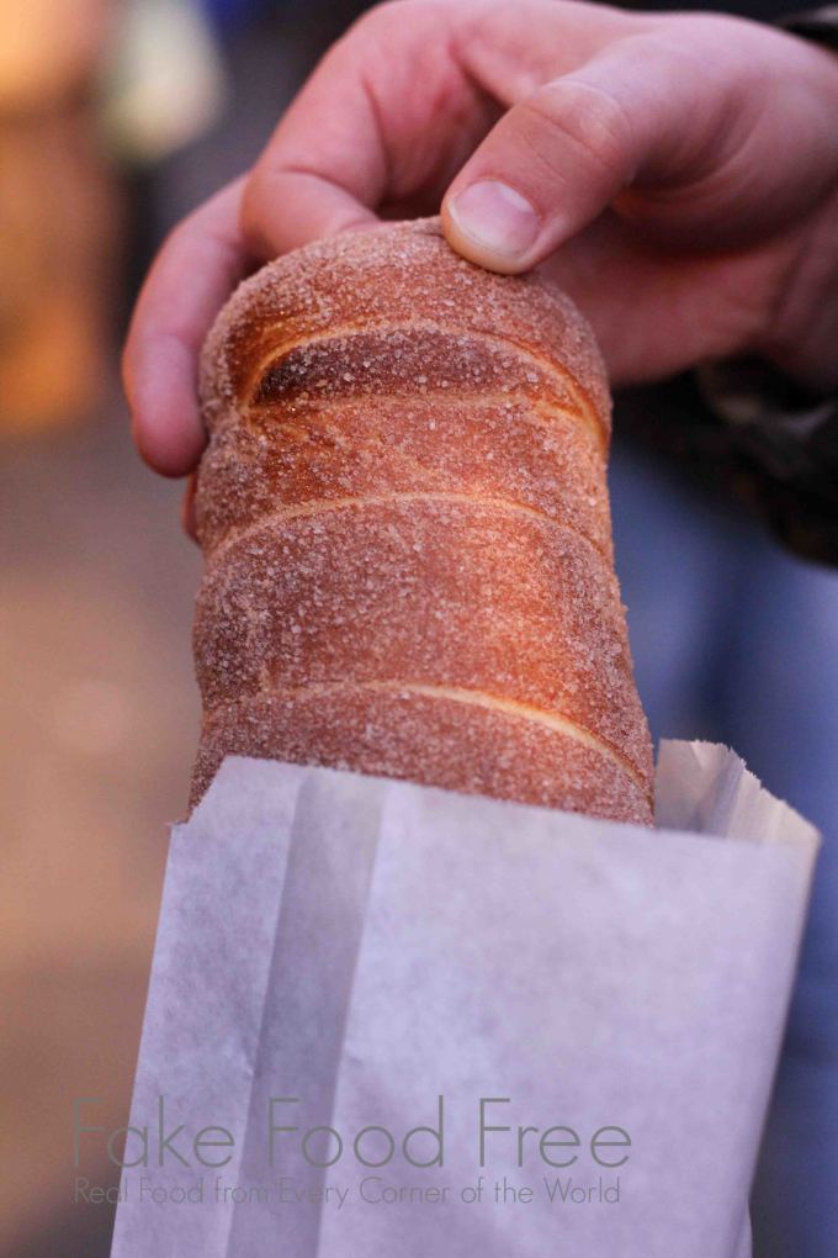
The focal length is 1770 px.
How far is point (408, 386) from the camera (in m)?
0.297
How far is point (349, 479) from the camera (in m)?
0.292
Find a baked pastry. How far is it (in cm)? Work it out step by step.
Location: (413, 530)
Endpoints: (333, 239), (489, 793)
Apparent size = sqrt((489 - 333)^2 + (793 - 239)^2) = 576 px
True size ≈ 9.5 cm
Depth = focal length * true size / apparent size = 1770 * 9.5 / 576 = 29.2 cm
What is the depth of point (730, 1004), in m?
0.253
